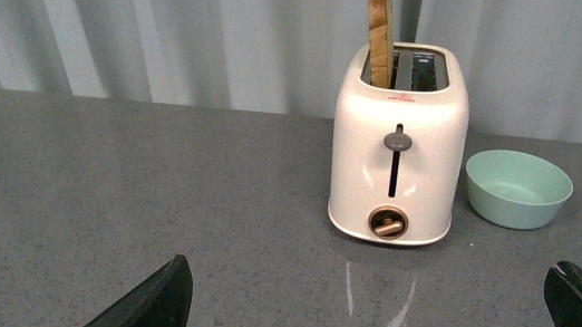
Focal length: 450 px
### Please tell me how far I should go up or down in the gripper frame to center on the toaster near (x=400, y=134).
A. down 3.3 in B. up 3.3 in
A.

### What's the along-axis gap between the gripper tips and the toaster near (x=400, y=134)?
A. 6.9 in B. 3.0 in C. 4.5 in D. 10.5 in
D.

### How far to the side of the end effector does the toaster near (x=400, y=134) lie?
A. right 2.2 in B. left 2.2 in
A.

